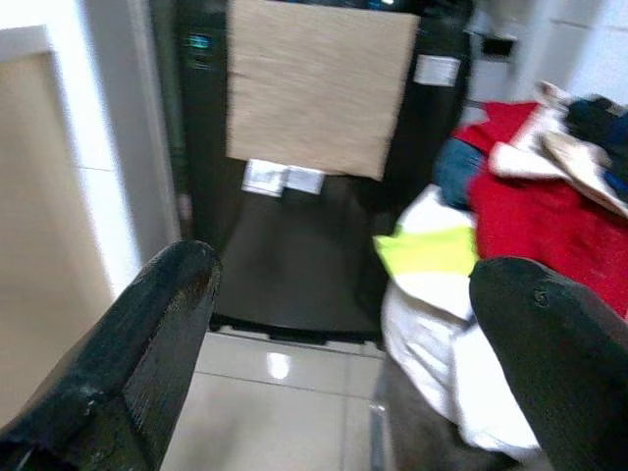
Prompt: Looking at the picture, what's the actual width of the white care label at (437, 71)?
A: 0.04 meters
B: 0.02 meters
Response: A

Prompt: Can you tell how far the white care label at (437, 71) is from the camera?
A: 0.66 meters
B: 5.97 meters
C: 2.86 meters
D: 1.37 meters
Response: A

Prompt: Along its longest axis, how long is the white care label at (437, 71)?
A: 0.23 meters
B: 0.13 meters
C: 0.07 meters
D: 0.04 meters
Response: C

